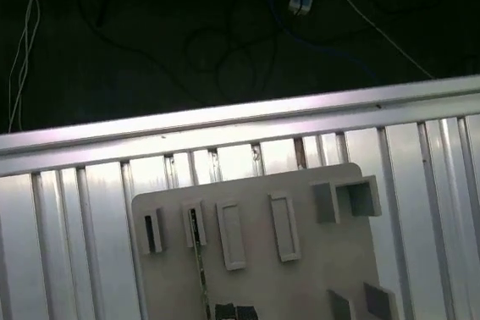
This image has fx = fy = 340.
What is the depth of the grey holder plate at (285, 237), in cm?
30.3
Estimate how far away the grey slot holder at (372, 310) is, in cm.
27.4
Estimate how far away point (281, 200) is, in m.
0.289
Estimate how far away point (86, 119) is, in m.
1.118
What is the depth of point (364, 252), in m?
0.299
